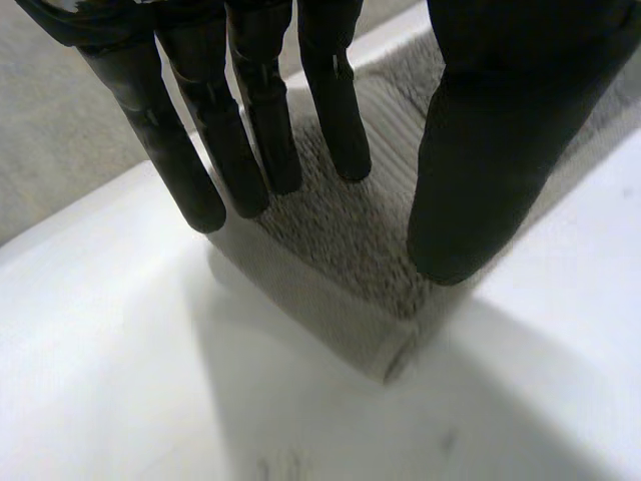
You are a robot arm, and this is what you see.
the surface at (8, 126) further than 20 centimetres from cam
(A) No
(B) Yes
Answer:
(B)
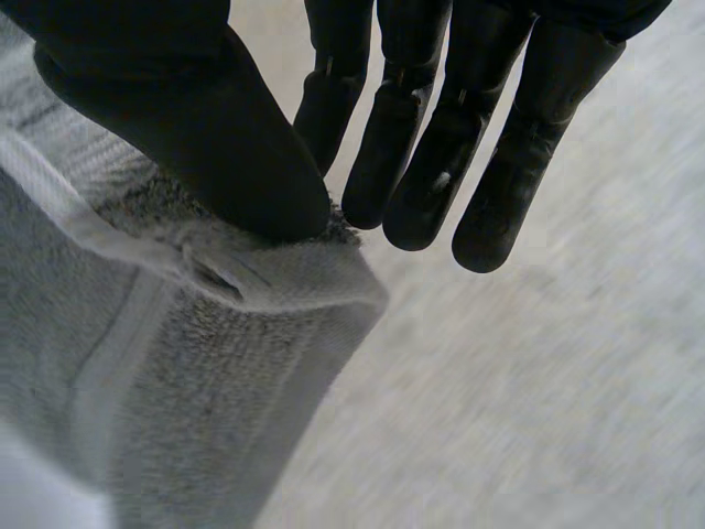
the surface at (397, 483) further than 90 centimetres from cam
(A) No
(B) Yes
Answer:
(A)
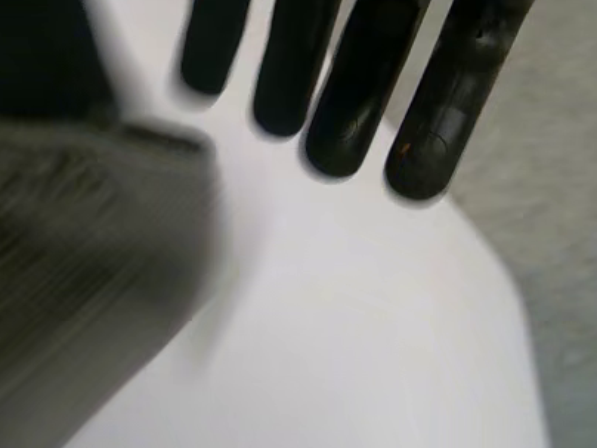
the surface at (543, 28) further than 90 centimetres from cam
(A) No
(B) Yes
Answer:
(A)
